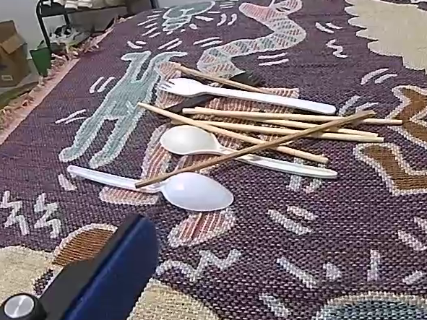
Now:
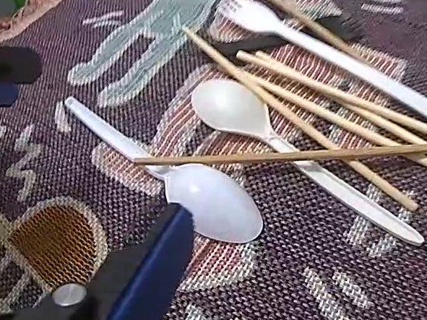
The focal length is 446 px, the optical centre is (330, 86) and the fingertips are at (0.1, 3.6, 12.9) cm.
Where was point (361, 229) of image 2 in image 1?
[296, 180]
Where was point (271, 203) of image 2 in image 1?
[234, 184]
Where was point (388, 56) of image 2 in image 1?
[285, 88]
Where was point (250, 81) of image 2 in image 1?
[197, 123]
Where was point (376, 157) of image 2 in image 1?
[291, 141]
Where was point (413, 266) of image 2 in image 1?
[336, 190]
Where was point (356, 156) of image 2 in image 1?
[278, 143]
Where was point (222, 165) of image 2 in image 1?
[195, 171]
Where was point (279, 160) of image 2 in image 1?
[229, 158]
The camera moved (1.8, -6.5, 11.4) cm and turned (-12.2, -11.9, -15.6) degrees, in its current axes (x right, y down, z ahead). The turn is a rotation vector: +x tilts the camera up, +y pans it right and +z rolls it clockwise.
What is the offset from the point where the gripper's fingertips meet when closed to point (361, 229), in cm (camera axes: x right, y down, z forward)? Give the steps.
In image 1: (296, 180)
Lens distortion: small
Corrected for the turn = (296, 180) rotated by (12.2, 11.9, 15.6) degrees = (377, 85)
Parallax in y = 85 - 229 = -144 px
Pixels from centre = 85 - 86 = -1 px
Depth = (focal length * move down - pixels from centre * move ahead) / parallax = (446 * (-6.5) - (-1) * 11.4) / (-144) = (-2899 - (-11.4)) / (-144) = -2887.6 / (-144) = 20.1 cm
Right of the camera ≈ 1.5 cm
Down from the camera ≈ 6.7 cm
Offset = (right, down, depth) - fingertips = (1.5, 6.7, 20.1) - (0.1, 3.6, 12.9) = (1.4, 3.1, 7.2) cm
Would closing now pinch that exact spot? no
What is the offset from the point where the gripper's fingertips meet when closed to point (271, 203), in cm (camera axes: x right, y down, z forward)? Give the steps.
In image 1: (234, 184)
Lens distortion: small
Corrected for the turn = (234, 184) rotated by (12.2, 11.9, 15.6) degrees = (319, 71)
Parallax in y = 71 - 203 = -132 px
Pixels from centre = 71 - 86 = -15 px
Depth = (focal length * move down - pixels from centre * move ahead) / parallax = (446 * (-6.5) - (-15) * 11.4) / (-132) = (-2899 - (-171)) / (-132) = -2728 / (-132) = 20.7 cm
Right of the camera ≈ -2.8 cm
Down from the camera ≈ 5.6 cm
Offset = (right, down, depth) - fingertips = (-2.8, 5.6, 20.7) - (0.1, 3.6, 12.9) = (-2.9, 2.0, 7.8) cm
Would closing now pinch that exact spot? no
